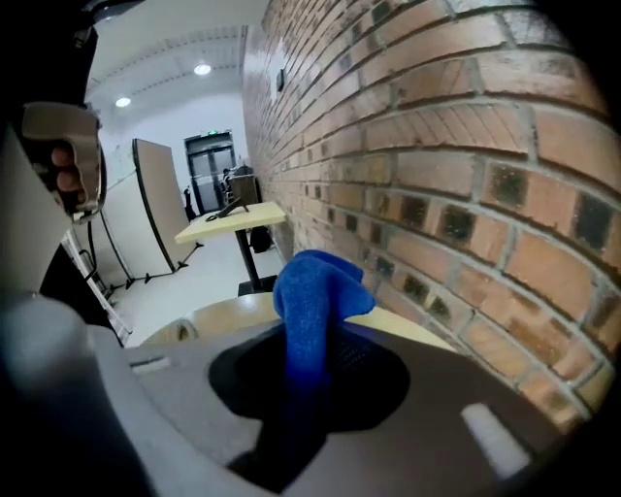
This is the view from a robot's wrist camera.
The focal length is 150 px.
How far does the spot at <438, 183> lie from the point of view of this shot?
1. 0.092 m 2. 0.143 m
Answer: 2. 0.143 m
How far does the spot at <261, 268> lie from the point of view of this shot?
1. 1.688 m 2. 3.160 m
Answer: 1. 1.688 m
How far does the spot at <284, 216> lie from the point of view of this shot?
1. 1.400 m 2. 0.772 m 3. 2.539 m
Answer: 2. 0.772 m
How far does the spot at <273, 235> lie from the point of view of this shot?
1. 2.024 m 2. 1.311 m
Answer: 1. 2.024 m
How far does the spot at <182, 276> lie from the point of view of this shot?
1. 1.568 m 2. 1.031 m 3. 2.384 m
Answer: 1. 1.568 m
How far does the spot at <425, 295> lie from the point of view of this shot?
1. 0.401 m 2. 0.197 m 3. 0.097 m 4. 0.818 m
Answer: 2. 0.197 m
